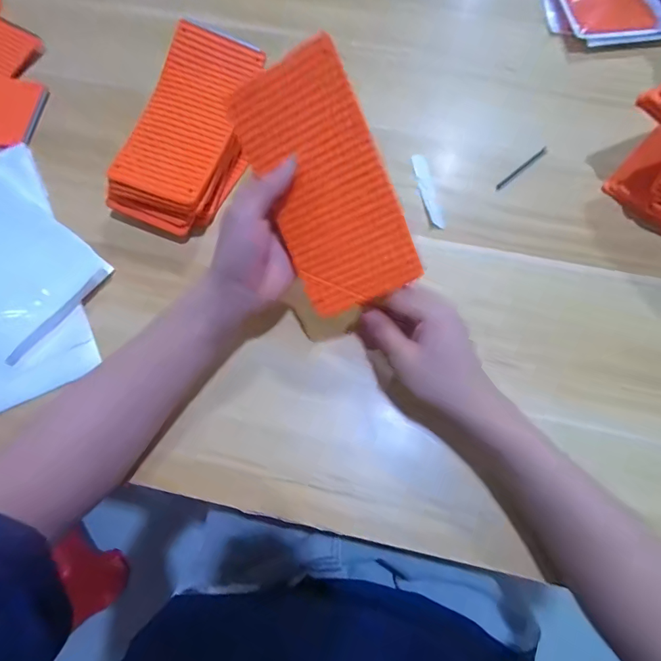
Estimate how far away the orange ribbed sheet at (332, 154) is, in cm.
32.6
